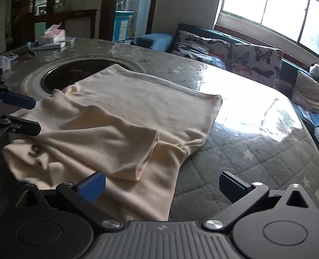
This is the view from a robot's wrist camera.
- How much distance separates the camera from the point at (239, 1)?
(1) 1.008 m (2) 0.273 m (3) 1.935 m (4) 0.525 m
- (3)
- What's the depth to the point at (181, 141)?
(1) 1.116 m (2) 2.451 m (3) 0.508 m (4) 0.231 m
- (4)
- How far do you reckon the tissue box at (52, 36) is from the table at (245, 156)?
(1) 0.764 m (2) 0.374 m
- (1)
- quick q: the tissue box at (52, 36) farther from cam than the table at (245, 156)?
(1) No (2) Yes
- (2)
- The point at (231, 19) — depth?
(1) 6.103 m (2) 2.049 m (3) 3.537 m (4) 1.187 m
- (2)
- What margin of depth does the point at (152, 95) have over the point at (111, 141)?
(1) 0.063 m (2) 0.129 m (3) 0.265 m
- (2)
